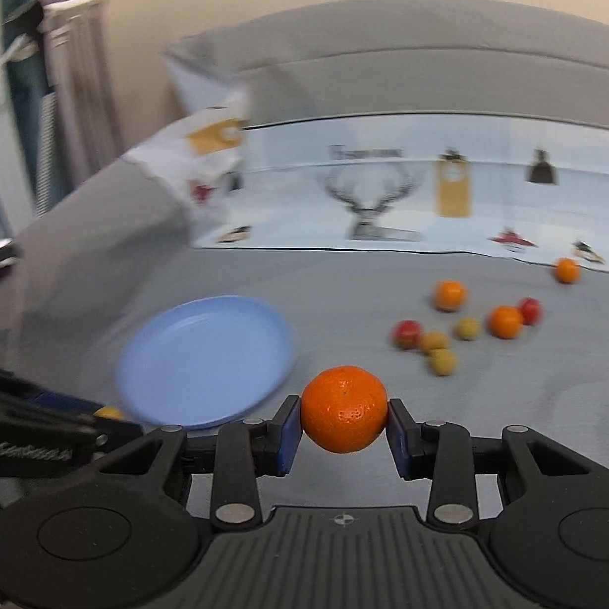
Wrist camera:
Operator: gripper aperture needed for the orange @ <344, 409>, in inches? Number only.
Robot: 1.2
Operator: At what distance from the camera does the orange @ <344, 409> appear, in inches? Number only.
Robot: 4.9
